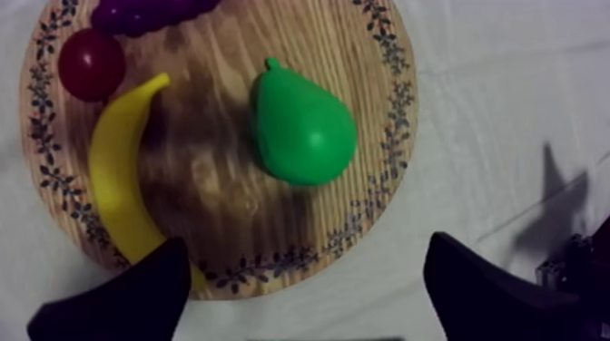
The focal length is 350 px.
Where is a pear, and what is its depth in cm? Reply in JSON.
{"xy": [306, 124], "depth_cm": 21.0}
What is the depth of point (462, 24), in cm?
30.7
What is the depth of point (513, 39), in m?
0.327
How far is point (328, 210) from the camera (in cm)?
27.4
